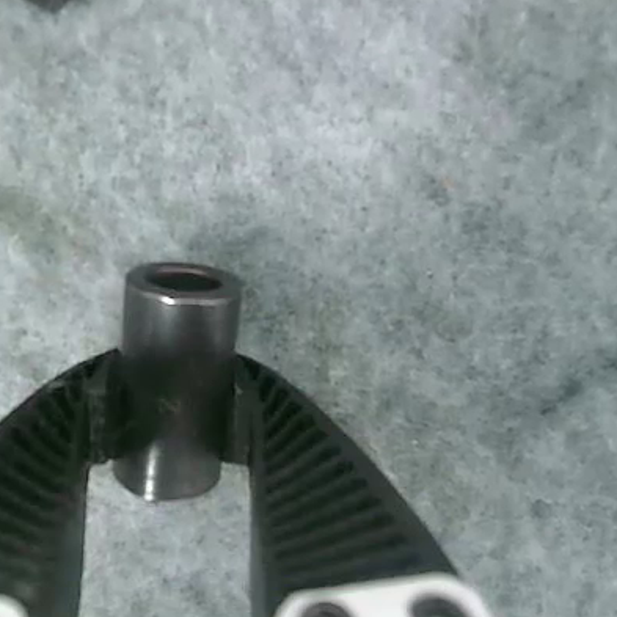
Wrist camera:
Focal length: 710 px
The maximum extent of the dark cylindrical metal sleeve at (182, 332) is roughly 1.5 in.
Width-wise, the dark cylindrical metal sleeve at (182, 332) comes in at 0.7 in.
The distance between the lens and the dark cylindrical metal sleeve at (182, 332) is 4.2 in.
